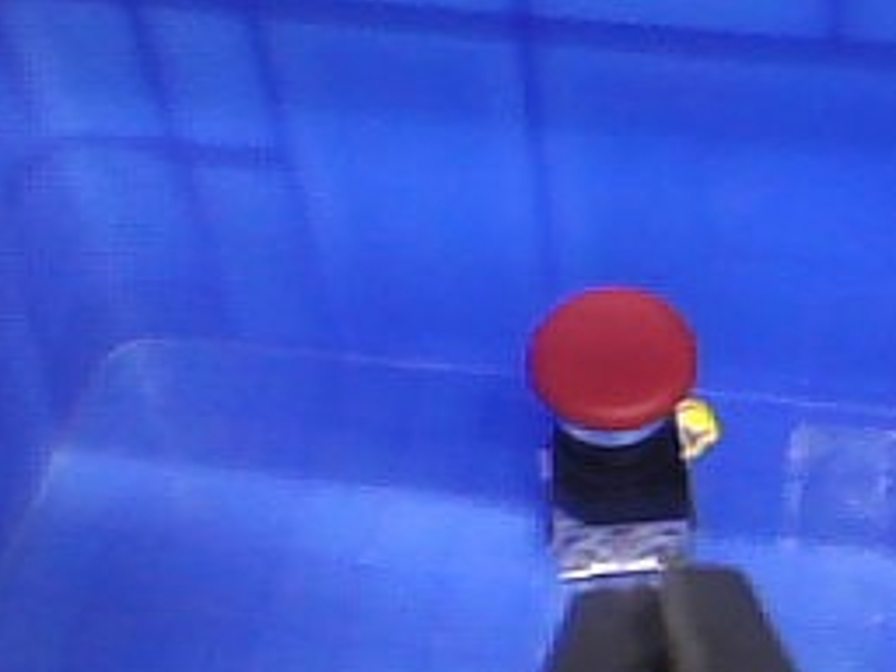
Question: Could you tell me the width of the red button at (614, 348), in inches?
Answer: 1.4 in

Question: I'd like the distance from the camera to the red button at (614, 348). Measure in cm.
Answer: 37.6 cm

